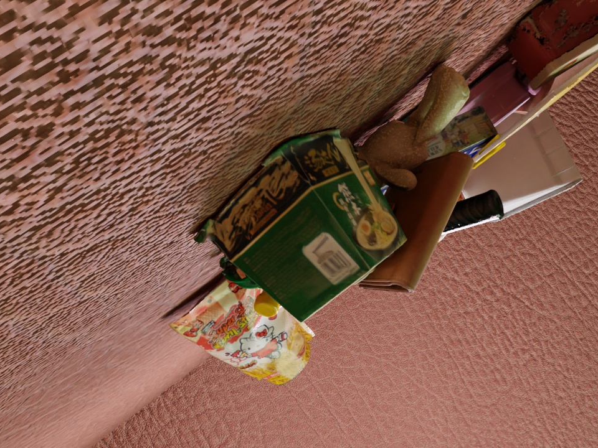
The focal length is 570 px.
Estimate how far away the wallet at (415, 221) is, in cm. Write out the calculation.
Edge pixels: (446, 154), (382, 290)
Physical size ≈ 13.8 cm
Size in the image = sqrt((446 - 382)^2 + (290 - 154)^2) = 150 px
Distance from the camera = focal length * physical size / size in the image = 570 * 13.8 / 150 = 52.4 cm
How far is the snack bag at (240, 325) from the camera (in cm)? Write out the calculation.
Edge pixels: (201, 300), (303, 367)
Physical size ≈ 16.2 cm
Size in the image = sqrt((303 - 201)^2 + (367 - 300)^2) = 122 px
Distance from the camera = focal length * physical size / size in the image = 570 * 16.2 / 122 = 75.7 cm
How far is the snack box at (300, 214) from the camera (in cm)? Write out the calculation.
Edge pixels: (364, 162), (247, 279)
Physical size ≈ 12.8 cm
Size in the image = sqrt((364 - 247)^2 + (279 - 162)^2) = 165 px
Distance from the camera = focal length * physical size / size in the image = 570 * 12.8 / 165 = 44.2 cm
